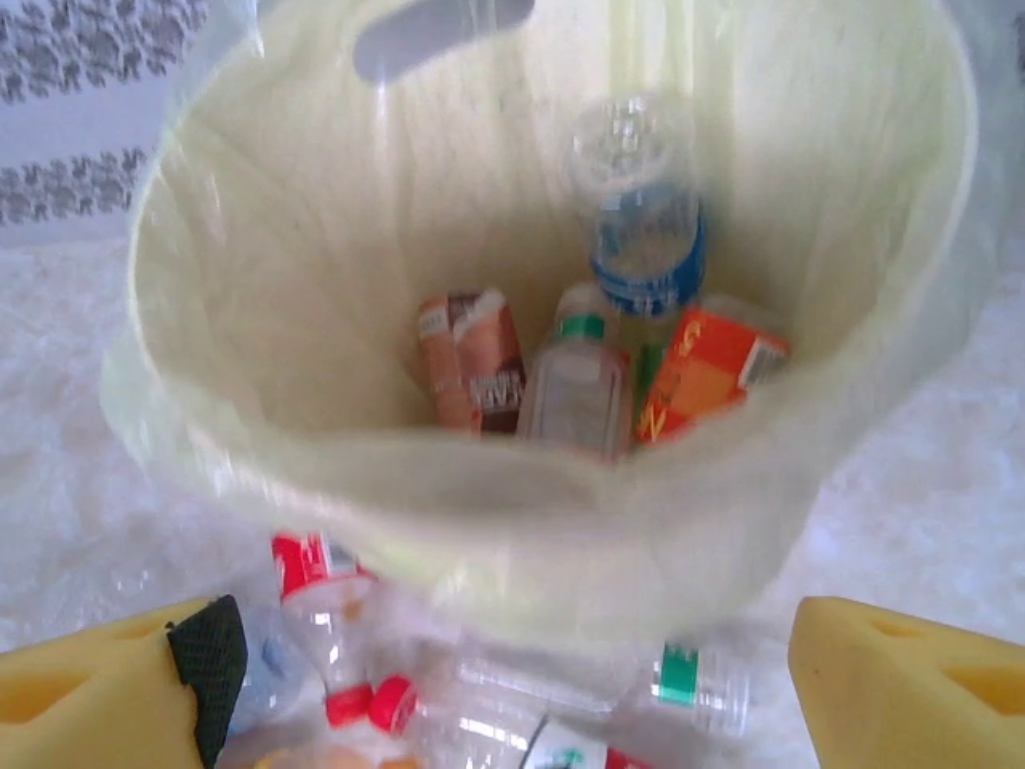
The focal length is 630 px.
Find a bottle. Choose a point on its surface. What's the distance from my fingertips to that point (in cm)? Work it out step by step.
Where the fingertips would meet: at (517, 629), depth ≈ 9.3 cm
Bottle: at (578, 399), depth ≈ 35.0 cm
Forward = object depth - fingertip depth = 35.0 - 9.3 = 25.7 cm
Right of the fingertips ≈ 3.6 cm
Down from the fingertips ≈ -3.1 cm
Straight-line distance = √(forward² + right² + down²) = √(25.7² + 3.6² + (-3.1)²) = 26.1 cm
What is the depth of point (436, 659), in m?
0.420
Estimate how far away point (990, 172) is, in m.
0.152
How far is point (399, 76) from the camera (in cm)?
30.2
